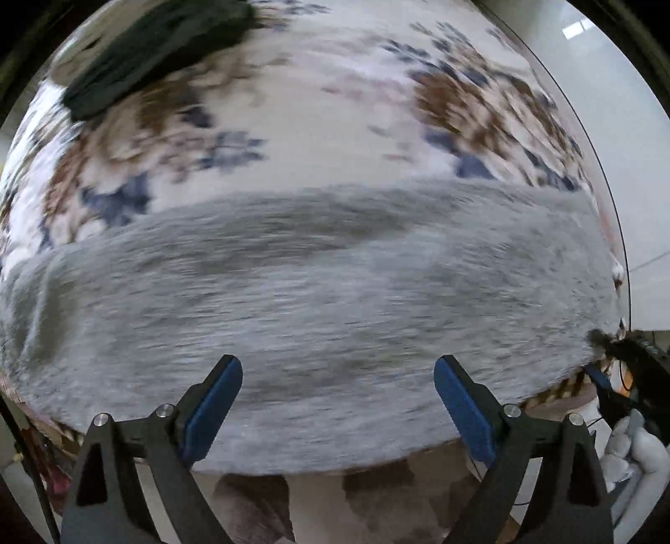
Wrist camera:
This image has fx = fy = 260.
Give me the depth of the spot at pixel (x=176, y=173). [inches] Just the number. 8.7
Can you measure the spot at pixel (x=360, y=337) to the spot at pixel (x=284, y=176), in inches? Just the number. 6.4
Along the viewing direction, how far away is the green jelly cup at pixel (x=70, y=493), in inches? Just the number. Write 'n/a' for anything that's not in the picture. n/a
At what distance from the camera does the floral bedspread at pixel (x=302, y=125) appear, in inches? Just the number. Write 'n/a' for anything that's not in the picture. 9.0
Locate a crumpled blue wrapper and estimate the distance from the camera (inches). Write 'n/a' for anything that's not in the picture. n/a
